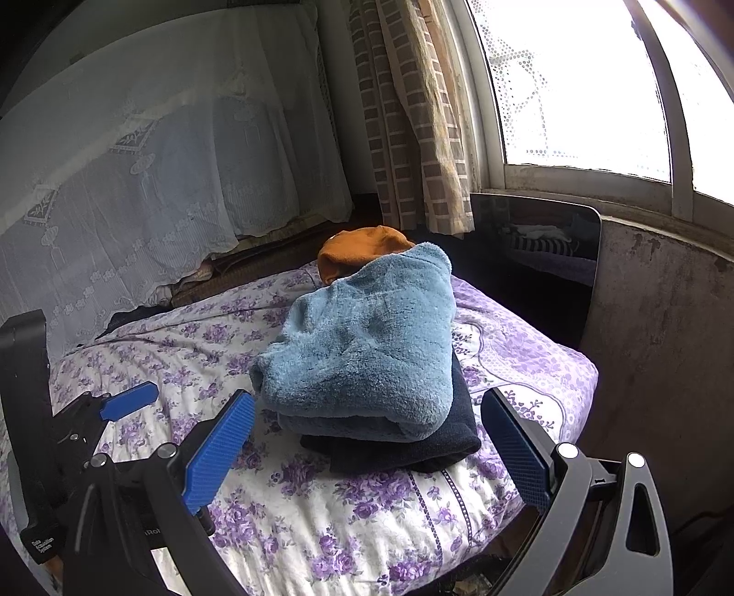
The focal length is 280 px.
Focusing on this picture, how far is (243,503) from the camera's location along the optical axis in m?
0.220

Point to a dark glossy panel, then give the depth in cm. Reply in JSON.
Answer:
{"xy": [542, 243], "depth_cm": 55.6}

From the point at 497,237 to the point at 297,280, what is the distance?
0.520 m

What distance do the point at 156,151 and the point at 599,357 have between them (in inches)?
53.43

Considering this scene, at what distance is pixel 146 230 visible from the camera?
67.2cm

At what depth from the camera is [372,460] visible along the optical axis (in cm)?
23.2

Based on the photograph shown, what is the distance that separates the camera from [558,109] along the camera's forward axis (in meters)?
0.489

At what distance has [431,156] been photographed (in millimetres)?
528

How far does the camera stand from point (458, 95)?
0.549 metres

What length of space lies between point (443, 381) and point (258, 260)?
83.6 cm

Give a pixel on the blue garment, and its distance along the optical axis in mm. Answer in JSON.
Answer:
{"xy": [367, 349], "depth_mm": 232}

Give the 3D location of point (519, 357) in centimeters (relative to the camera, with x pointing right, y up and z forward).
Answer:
(20.4, -6.3, 34.2)

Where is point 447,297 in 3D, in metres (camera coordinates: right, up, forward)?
(0.086, 0.016, 0.304)

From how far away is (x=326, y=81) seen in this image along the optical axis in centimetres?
85.3

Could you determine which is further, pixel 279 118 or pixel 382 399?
pixel 279 118

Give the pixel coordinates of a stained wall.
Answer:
(661, 330)

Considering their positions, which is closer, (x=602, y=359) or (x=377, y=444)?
(x=377, y=444)

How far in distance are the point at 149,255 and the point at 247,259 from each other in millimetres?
355

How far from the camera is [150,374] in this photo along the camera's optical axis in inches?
17.91
